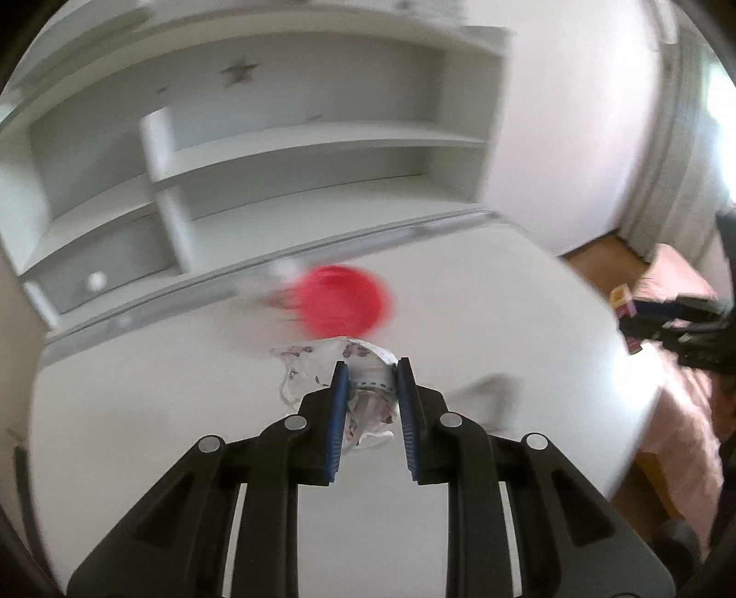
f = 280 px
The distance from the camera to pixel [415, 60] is 38 centimetres.
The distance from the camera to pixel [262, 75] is 29 centimetres.
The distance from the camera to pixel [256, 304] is 27 centimetres.
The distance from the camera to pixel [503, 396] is 22 centimetres.
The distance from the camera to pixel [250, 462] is 6 centimetres.
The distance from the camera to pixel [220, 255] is 33 centimetres.
